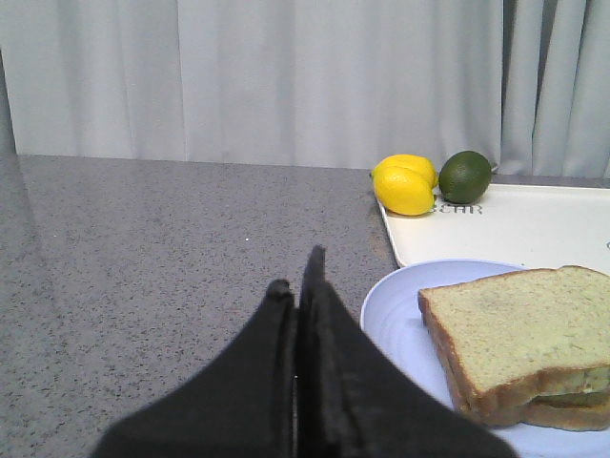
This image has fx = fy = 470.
Q: I'd like to know which is nearer the camera: the spot at pixel (547, 338) or the spot at pixel (111, 309).
A: The spot at pixel (547, 338).
Q: Work out how far the spot at pixel (441, 244) is from the camera's viewpoint. No need to be exact. Say it as you would aloud.
A: Fifty-five centimetres.
Q: As seen in the photo, which lies farther from the camera: the spot at pixel (305, 326) or the spot at pixel (265, 403)?
A: The spot at pixel (305, 326).
Q: I want to know how far the spot at pixel (528, 204) is from the camera. No need to be exact. Say it as you would aloud.
A: Sixty-six centimetres.
Q: how far away is the spot at pixel (538, 110) from the camera in this shot
No need to be exact. Say it as you would aloud.
A: Seventy-five centimetres.
Q: Any idea how far the spot at pixel (547, 338) is from the spot at pixel (441, 244)? No need to be exact. Say it as you would aloud.
A: Twenty-four centimetres.
Q: How far would I have to move to get from the spot at pixel (265, 403) to the spot at pixel (528, 204) in a straight line? No need to be exact. Say it as you would aloud.
A: Sixty-eight centimetres.
